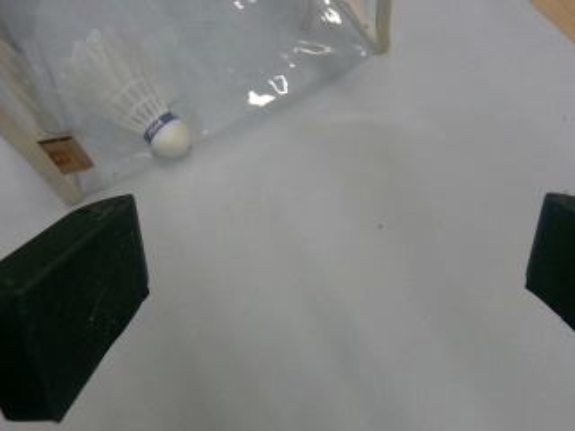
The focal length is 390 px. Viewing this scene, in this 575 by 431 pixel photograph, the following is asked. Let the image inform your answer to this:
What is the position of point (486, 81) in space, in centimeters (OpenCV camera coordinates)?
(14.3, -9.7, 27.3)

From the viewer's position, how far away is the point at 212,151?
0.884 feet

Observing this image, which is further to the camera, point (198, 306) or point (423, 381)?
point (198, 306)

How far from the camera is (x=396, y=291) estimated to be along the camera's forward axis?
23.3cm

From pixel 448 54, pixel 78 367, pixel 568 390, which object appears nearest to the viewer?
pixel 78 367

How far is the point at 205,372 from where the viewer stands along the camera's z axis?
0.744ft

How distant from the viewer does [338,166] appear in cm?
26.1

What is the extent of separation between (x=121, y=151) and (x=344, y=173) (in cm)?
15.2

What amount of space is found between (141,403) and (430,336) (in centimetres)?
17.0

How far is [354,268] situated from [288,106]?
0.402ft

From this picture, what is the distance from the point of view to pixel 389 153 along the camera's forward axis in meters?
0.261

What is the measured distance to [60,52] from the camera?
0.306 metres

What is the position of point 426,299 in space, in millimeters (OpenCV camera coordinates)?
(84, 50, 231)

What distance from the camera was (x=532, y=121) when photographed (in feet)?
0.858

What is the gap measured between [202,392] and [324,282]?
0.093m

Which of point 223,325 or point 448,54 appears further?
point 448,54

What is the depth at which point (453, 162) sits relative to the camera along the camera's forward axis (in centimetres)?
25.6

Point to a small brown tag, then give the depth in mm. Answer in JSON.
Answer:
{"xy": [67, 157], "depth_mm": 228}
